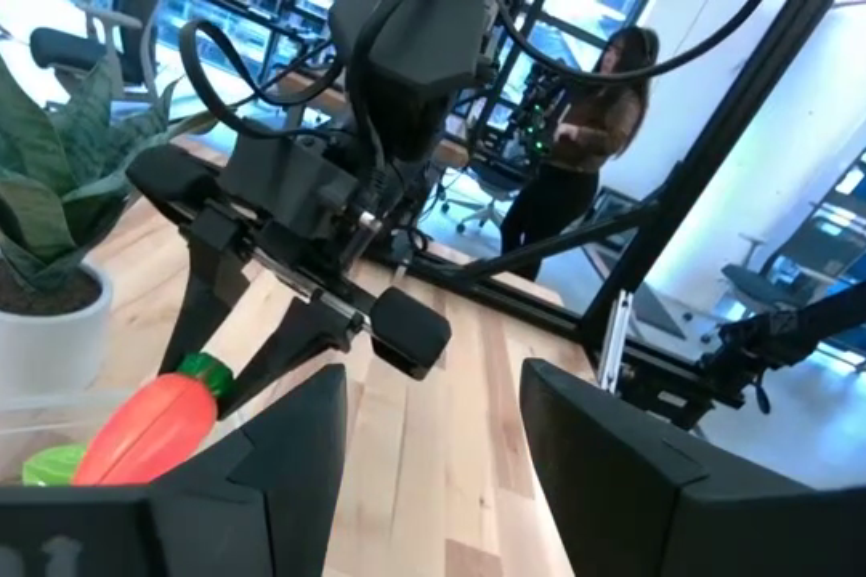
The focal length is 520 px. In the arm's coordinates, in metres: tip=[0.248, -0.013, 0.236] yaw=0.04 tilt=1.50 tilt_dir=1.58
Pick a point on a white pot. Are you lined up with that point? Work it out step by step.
White pot: at (16, 355)
Where the gripper would land, going straight down: below the image
Offset right in the image ≈ -0.179 m
Offset up in the image ≈ 0.183 m
Image right, in the arm's axes = (cos(yaw), sin(yaw)) = (cos(0.04), sin(0.04)) = (0.999, 0.040)
Image up, in the arm's axes = (-sin(yaw), cos(yaw)) = (-0.040, 0.999)
Move = offset right × image right + offset up × image up = -0.179 × (0.999, 0.040) + 0.183 × (-0.040, 0.999) = (-0.186, 0.176) m
Goal = tip + move = (0.248, -0.013) + (-0.186, 0.176) = (0.062, 0.163) m
Length of the move = √((-0.186)² + 0.176²) = 0.256 m
Lined up (within 0.02 m)? 0.256 ≥ 0.02, so no
